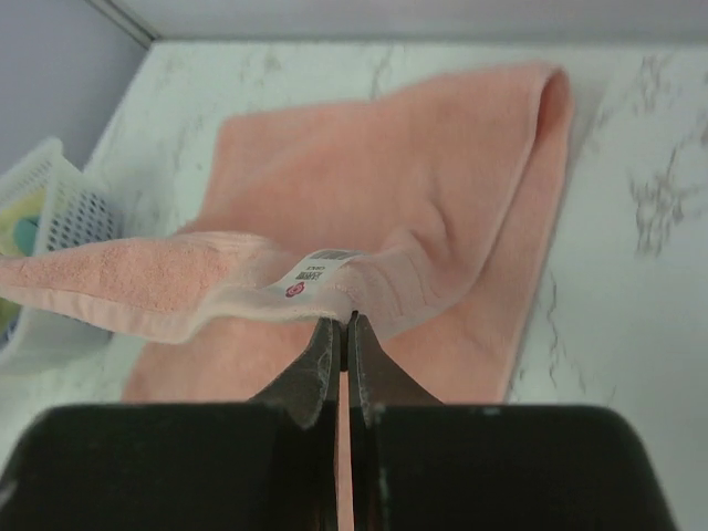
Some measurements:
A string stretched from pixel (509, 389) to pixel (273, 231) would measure 23.5 cm.
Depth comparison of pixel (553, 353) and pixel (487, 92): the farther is pixel (487, 92).
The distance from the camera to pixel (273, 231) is 38.8 cm.
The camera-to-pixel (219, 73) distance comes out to 55.0 cm.
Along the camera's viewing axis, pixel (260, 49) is 51.8 cm out.
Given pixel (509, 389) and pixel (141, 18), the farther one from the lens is pixel (141, 18).
